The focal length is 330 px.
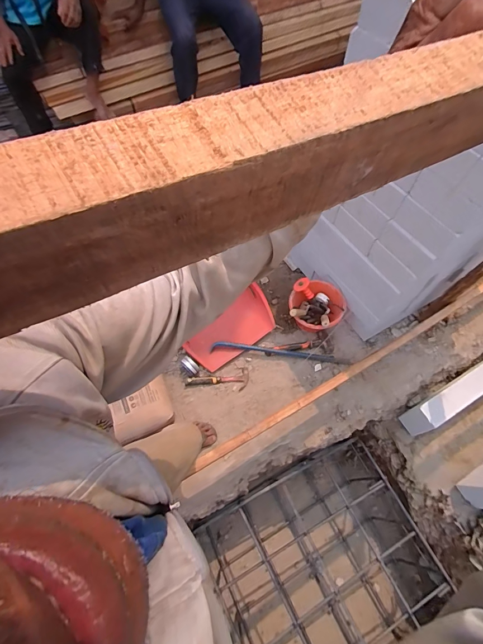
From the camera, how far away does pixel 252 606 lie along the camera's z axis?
1.836 metres

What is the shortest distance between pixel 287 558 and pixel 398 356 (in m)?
1.416

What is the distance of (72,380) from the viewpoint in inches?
9.77

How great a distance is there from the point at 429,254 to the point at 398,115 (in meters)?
1.065

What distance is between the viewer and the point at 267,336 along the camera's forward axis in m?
1.610

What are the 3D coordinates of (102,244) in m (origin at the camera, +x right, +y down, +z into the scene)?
(-0.054, -0.030, 0.128)

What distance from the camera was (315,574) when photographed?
1877 mm

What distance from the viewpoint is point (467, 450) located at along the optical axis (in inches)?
61.71

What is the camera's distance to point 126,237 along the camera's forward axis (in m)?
0.132

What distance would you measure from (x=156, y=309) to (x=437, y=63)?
10.65 inches

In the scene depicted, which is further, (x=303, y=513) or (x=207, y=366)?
(x=303, y=513)

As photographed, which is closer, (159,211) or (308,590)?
(159,211)

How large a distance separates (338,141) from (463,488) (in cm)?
183.8

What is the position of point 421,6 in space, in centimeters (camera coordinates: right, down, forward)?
(11.9, -20.8, 21.8)

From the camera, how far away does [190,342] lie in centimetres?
154.1

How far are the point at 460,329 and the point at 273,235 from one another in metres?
1.757

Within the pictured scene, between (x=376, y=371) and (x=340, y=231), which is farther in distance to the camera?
(x=376, y=371)

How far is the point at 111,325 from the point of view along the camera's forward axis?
289 millimetres

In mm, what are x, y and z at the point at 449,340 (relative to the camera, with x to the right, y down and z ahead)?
(1021, 92, 1627)

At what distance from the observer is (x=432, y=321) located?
1.405 metres

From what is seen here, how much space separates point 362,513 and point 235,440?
4.696ft

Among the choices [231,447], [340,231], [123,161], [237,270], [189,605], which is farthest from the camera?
[340,231]

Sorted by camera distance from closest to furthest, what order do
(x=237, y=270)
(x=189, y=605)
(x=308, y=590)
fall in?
(x=189, y=605), (x=237, y=270), (x=308, y=590)
